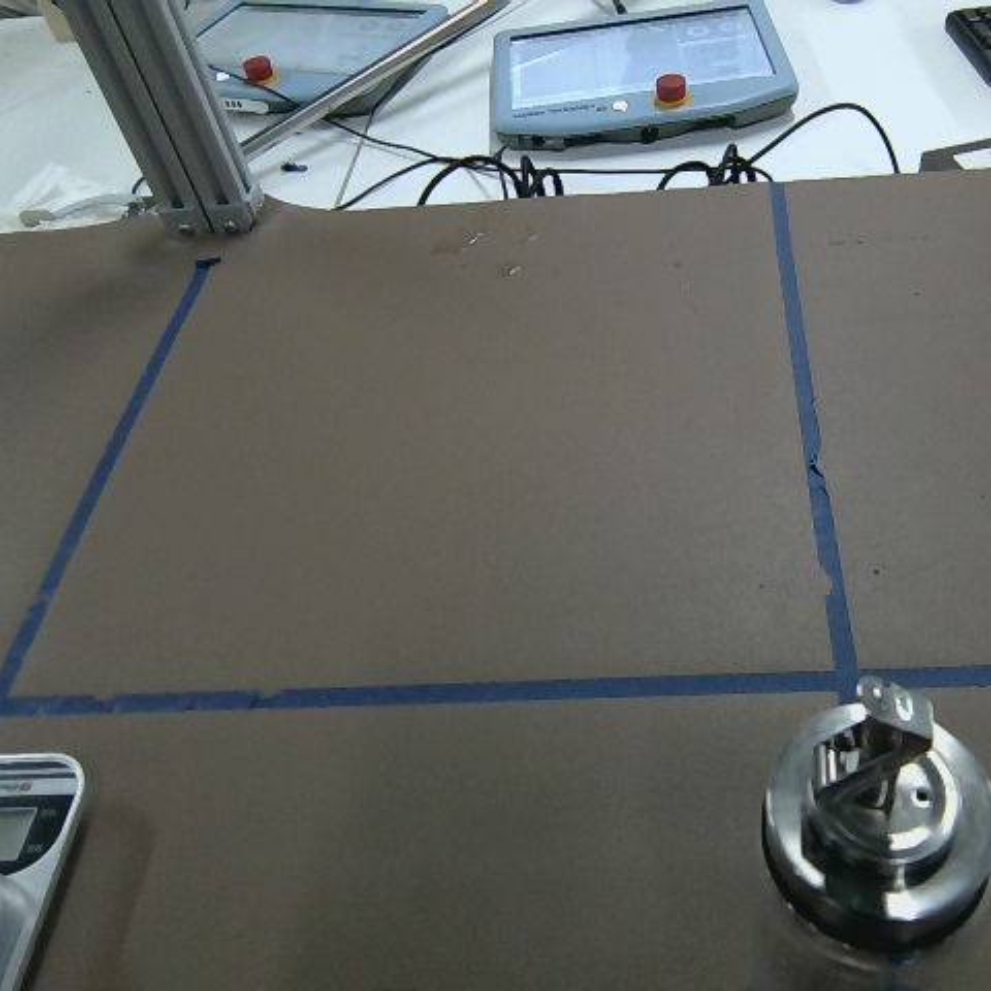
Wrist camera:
Input: How wide does the hand have to open to take the bottle? (in cm) A rough figure will do.
Output: 6 cm.
